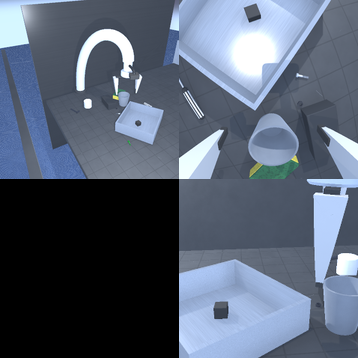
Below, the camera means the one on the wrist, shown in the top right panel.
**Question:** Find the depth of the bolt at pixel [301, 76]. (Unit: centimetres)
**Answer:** roughly 24.8 centimetres

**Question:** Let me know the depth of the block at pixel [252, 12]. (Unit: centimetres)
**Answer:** roughly 20.6 centimetres

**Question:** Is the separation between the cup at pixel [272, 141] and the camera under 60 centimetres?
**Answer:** yes

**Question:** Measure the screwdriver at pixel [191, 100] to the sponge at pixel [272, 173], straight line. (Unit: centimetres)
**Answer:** roughly 21.5 centimetres

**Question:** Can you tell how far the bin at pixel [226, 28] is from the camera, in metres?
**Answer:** roughly 0.230 metres

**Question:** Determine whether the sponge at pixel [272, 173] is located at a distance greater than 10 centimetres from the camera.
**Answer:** yes

